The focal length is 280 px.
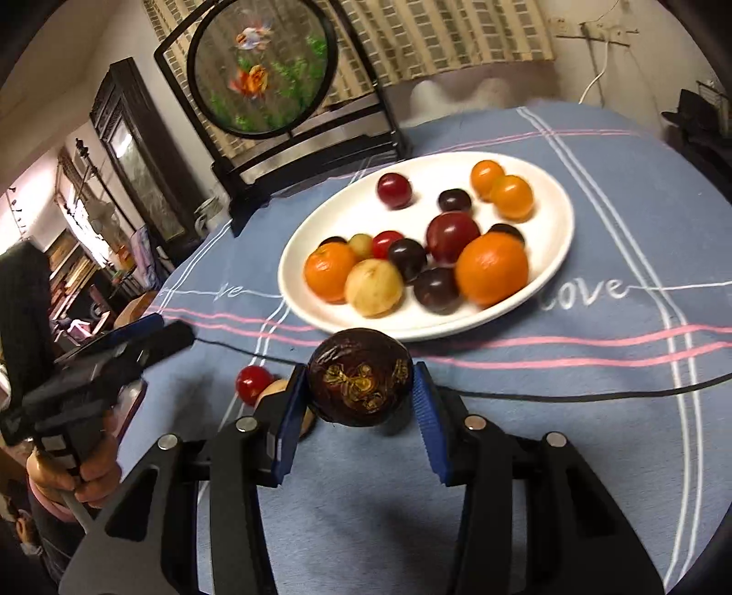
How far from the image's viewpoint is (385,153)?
0.47m

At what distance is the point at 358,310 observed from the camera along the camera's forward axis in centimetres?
18.8

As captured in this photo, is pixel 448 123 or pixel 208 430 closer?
pixel 208 430

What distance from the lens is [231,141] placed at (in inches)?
42.11

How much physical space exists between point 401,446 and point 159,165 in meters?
1.69

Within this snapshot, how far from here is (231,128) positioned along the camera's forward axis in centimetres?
41.6

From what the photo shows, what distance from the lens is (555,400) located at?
110 millimetres

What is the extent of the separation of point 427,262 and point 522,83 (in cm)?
98.2

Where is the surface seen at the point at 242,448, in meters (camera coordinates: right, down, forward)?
(-0.033, 0.041, 0.065)

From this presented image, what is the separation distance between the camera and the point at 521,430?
0.11m

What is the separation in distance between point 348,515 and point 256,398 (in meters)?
0.10

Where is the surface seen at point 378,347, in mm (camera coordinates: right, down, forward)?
(6, 20, 113)

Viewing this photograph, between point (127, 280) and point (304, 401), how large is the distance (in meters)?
3.23

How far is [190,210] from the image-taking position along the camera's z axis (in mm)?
1323

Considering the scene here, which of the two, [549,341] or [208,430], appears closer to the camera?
[549,341]

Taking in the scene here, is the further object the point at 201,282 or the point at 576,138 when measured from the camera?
the point at 201,282

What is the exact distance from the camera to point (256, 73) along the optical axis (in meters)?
0.33

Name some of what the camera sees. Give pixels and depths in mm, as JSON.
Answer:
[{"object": "dark fruit", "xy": [359, 377], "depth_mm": 106}, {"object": "cloth", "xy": [594, 219], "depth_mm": 165}]
